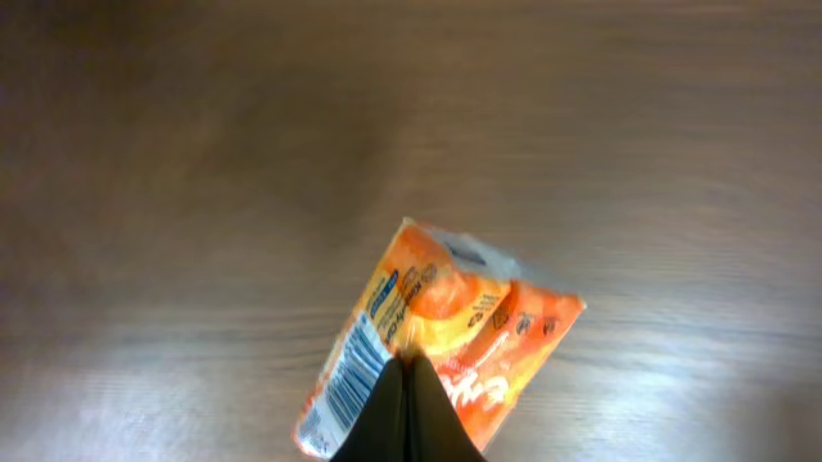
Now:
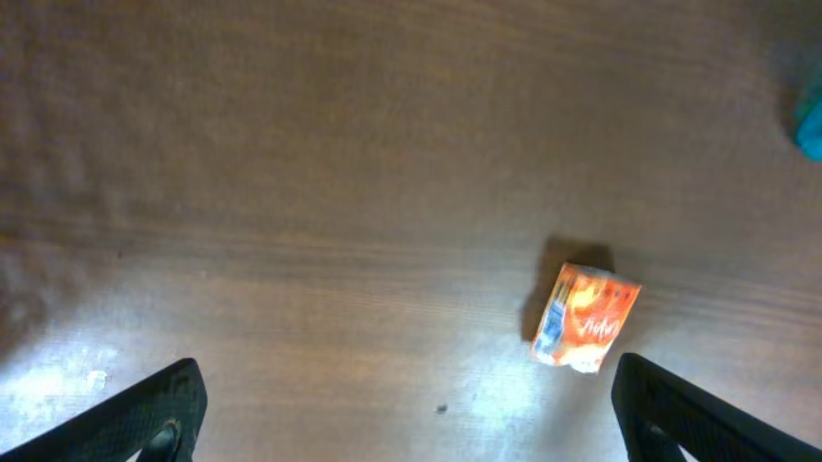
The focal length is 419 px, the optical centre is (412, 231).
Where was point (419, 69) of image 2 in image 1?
[233, 57]
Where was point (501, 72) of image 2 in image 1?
[350, 35]
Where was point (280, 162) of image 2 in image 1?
[89, 213]
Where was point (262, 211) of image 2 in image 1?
[82, 278]
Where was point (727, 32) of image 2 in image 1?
out of view
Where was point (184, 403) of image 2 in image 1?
on the gripper
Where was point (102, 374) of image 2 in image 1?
out of view
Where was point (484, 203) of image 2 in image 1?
[371, 227]
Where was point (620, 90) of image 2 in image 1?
[546, 23]
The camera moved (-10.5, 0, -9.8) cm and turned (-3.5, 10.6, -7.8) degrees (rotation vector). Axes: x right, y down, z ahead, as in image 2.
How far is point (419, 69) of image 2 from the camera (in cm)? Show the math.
In image 1: (233, 57)
Lens distortion: small
Corrected for the turn = (233, 57) rotated by (3.5, -10.6, 7.8) degrees = (157, -25)
Parallax in x = 157 − 419 = -262 px
Pixels from centre = 157 − 412 = -255 px
Depth = (focal length × move right − pixels from centre × move ahead) / parallax = (419 × (-10.5) − (-255) × (-9.8)) / (-262) = (-4399.5 − 2499) / (-262) = -6898.5 / (-262) = 26.3 cm
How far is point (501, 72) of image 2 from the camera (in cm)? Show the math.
In image 1: (350, 35)
Lens distortion: small
Corrected for the turn = (350, 35) rotated by (3.5, -10.6, 7.8) degrees = (296, -19)
Parallax in x = 296 − 501 = -205 px
Pixels from centre = 296 − 412 = -116 px
Depth = (focal length × move right − pixels from centre × move ahead) / parallax = (419 × (-10.5) − (-116) × (-9.8)) / (-205) = (-4399.5 − 1136.8) / (-205) = -5536.3 / (-205) = 27.0 cm
